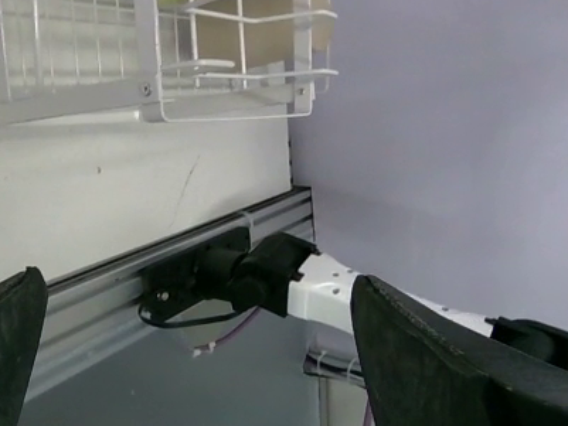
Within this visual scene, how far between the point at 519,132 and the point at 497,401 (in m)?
0.735

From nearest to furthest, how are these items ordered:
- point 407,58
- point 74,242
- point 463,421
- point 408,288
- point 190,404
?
point 463,421 → point 74,242 → point 190,404 → point 407,58 → point 408,288

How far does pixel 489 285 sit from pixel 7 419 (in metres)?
0.785

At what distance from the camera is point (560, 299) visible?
77.5cm

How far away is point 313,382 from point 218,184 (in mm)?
458

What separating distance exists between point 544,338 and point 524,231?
11.55 inches

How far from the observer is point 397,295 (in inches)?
5.03

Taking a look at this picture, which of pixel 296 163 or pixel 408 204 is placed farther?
pixel 296 163

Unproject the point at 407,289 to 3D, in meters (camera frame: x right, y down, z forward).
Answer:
(0.189, 0.119, 0.887)

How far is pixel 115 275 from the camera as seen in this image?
0.575 metres

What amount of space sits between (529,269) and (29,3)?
69.0cm

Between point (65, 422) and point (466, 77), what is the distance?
643mm

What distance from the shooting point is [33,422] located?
0.497 m

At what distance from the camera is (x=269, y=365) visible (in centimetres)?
85.9

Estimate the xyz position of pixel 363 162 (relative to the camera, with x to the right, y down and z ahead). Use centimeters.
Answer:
(11.9, -7.8, 87.0)

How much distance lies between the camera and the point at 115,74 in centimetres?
55.6

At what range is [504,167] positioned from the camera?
767 millimetres

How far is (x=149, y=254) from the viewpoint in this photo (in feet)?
2.020

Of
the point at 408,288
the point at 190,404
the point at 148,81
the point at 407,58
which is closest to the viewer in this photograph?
the point at 148,81

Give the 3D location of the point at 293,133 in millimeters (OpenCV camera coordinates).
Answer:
(14, -130, 921)

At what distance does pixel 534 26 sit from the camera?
2.320ft

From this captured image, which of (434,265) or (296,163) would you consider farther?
(296,163)
